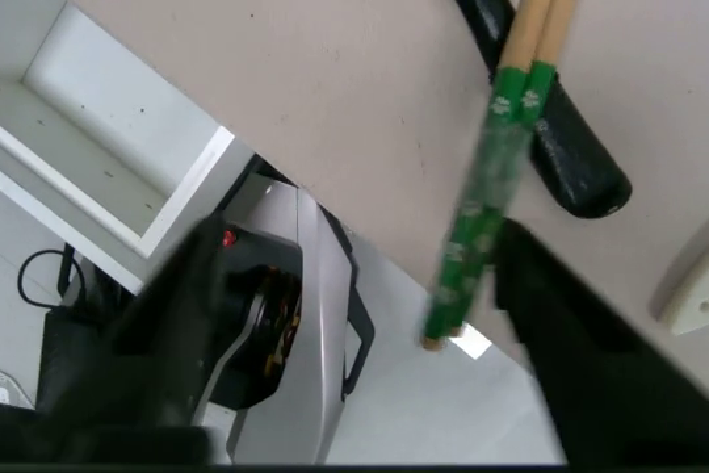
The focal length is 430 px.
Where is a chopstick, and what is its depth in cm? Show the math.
Pixel: (507, 132)
Edge pixels: (471, 166), (517, 179)
Size in the image = sqrt((517 - 471)^2 + (179 - 166)^2) = 48 px
True size: about 1.3 cm
Distance = focal length * true size / size in the image = 430 * 1.3 / 48 = 11.6 cm
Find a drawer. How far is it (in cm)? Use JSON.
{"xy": [46, 105], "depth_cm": 55.4}
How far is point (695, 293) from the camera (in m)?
0.128
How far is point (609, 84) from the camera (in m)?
0.122
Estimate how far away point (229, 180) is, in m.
0.511
